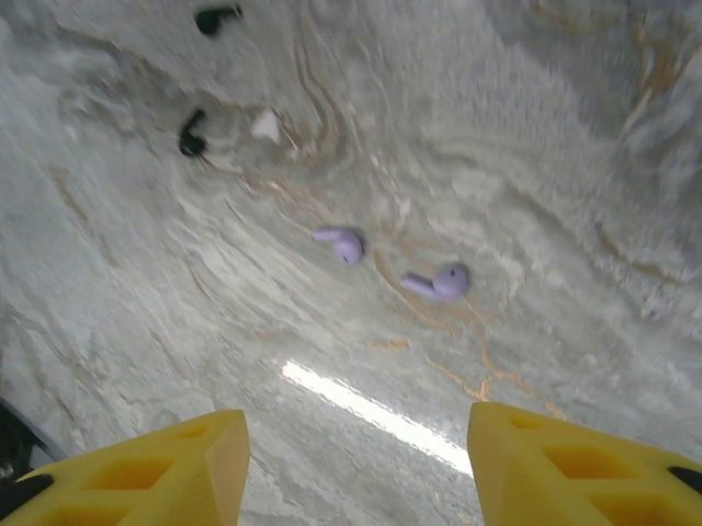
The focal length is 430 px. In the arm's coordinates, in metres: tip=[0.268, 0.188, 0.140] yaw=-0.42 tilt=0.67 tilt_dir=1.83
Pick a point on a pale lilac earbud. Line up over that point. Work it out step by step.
Pale lilac earbud: pixel (450, 284)
Where the gripper would land: (473, 349)
Error right in the picture ~ -0.008 m
Error up in the picture ~ 0.031 m
Picture right, in the arm's axes = (cos(yaw), sin(yaw)) = (cos(-0.42), sin(-0.42)) = (0.913, -0.408)
Picture up, in the arm's axes = (-sin(yaw), cos(yaw)) = (0.408, 0.913)
Move = error right * picture right + error up * picture up = -0.008 * (0.913, -0.408) + 0.031 * (0.408, 0.913) = (0.005, 0.032) m
New position = tip + move = (0.268, 0.188) + (0.005, 0.032) = (0.273, 0.220) m
Distance to move = sqrt(0.005**2 + 0.032**2) = 0.032 m
Already lined up (within 0.02 m)? 0.032 >= 0.02, so no
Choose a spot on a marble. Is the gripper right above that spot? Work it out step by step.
Marble: pixel (512, 139)
Where the gripper would land: (473, 349)
Error right in the picture ~ 0.023 m
Error up in the picture ~ 0.098 m
Picture right, in the arm's axes = (cos(yaw), sin(yaw)) = (cos(-0.42), sin(-0.42)) = (0.913, -0.408)
Picture up, in the arm's axes = (-sin(yaw), cos(yaw)) = (0.408, 0.913)
Move = error right * picture right + error up * picture up = 0.023 * (0.913, -0.408) + 0.098 * (0.408, 0.913) = (0.061, 0.080) m
New position = tip + move = (0.268, 0.188) + (0.061, 0.080) = (0.329, 0.268) m
Distance to move = sqrt(0.061**2 + 0.080**2) = 0.101 m
Lined up (within 0.02 m)? 0.101 >= 0.02, so no
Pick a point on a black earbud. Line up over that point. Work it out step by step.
Black earbud: pixel (208, 19)
Where the gripper would land: (473, 349)
Error right in the picture ~ -0.155 m
Error up in the picture ~ 0.207 m
Picture right, in the arm's axes = (cos(yaw), sin(yaw)) = (cos(-0.42), sin(-0.42)) = (0.913, -0.408)
Picture up, in the arm's axes = (-sin(yaw), cos(yaw)) = (0.408, 0.913)
Move = error right * picture right + error up * picture up = -0.155 * (0.913, -0.408) + 0.207 * (0.408, 0.913) = (-0.057, 0.252) m
New position = tip + move = (0.268, 0.188) + (-0.057, 0.252) = (0.211, 0.440) m
Distance to move = sqrt((-0.057)**2 + 0.252**2) = 0.258 m
Already lined up (within 0.02 m)? 0.258 >= 0.02, so no
